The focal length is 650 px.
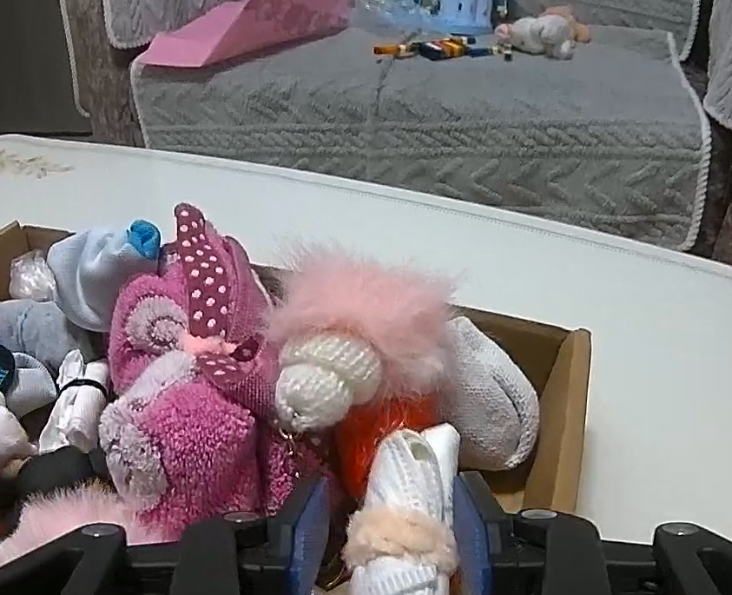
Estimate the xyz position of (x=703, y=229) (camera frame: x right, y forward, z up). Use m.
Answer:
(0.563, 0.977, 0.121)

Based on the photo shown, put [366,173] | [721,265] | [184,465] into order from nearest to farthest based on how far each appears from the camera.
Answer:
1. [184,465]
2. [721,265]
3. [366,173]

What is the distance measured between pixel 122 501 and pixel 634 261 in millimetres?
346

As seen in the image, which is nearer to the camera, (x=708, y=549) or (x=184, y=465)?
(x=708, y=549)

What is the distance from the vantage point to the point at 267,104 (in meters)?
1.186

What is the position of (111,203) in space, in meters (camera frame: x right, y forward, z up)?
(-0.202, 0.484, 0.076)

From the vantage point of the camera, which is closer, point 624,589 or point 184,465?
point 624,589

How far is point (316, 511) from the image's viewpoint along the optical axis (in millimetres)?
112

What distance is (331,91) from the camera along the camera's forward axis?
1.134 m

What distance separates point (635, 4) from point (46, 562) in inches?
61.08

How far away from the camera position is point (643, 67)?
3.750 ft

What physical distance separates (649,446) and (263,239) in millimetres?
272

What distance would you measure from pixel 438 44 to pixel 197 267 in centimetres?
110.2

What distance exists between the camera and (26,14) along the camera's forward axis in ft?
6.478

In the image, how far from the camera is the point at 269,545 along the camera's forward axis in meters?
0.095

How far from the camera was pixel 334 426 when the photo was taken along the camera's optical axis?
0.630 feet

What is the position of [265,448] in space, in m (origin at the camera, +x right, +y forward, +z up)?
(-0.030, 0.189, -0.045)

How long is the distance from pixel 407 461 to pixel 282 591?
6.4cm

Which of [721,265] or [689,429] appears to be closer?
[689,429]

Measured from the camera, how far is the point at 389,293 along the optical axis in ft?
0.670

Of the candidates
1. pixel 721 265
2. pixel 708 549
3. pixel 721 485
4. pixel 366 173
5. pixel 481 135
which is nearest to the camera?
pixel 708 549

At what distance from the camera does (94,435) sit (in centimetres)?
24.2

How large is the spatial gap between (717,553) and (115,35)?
1459mm
